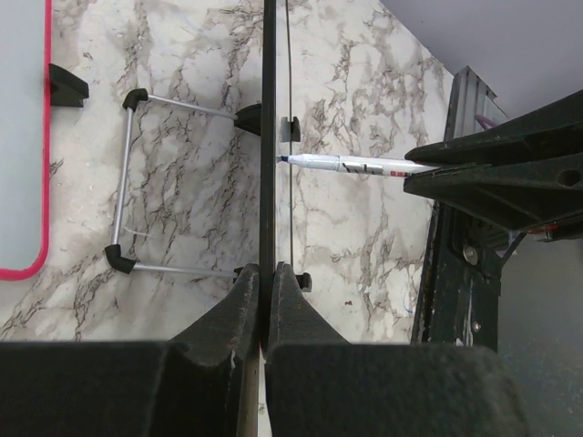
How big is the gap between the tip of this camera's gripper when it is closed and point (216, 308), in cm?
5.2

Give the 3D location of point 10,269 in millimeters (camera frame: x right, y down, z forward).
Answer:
(-161, 29, 222)

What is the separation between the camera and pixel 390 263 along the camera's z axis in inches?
17.83

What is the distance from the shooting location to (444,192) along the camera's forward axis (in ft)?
0.77

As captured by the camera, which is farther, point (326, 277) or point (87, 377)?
point (326, 277)

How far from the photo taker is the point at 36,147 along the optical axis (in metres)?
0.26

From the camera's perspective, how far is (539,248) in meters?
0.67

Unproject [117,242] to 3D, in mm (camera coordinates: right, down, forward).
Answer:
(-130, 18, 295)

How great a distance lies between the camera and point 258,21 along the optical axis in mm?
467

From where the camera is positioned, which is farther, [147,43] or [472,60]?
[472,60]

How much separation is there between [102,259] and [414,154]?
0.23 m

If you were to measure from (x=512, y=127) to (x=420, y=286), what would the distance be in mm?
291

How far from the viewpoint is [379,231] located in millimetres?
462

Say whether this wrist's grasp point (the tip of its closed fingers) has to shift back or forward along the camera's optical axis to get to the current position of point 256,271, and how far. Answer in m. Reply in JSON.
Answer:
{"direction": "back", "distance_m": 0.019}

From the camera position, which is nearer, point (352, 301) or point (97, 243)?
point (97, 243)

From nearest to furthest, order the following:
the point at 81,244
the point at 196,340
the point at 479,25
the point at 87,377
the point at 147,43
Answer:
the point at 87,377 → the point at 196,340 → the point at 81,244 → the point at 147,43 → the point at 479,25

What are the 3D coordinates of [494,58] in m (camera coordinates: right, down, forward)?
(0.364, -0.287, 0.709)

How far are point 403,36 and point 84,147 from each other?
0.55m

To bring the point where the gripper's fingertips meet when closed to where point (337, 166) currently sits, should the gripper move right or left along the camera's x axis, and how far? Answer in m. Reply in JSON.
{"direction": "right", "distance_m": 0.035}

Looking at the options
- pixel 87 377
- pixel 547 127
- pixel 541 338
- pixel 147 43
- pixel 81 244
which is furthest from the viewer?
pixel 541 338

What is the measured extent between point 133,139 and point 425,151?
23.4 cm

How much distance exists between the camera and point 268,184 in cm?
14.5

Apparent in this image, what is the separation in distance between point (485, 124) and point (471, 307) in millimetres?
361

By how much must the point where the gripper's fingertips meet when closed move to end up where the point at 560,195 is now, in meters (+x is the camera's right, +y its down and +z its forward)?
(0.154, -0.033, 0.064)

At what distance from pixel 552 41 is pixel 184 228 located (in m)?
0.69

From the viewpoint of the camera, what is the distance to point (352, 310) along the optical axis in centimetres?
39.9

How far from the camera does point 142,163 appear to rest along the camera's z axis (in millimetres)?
327
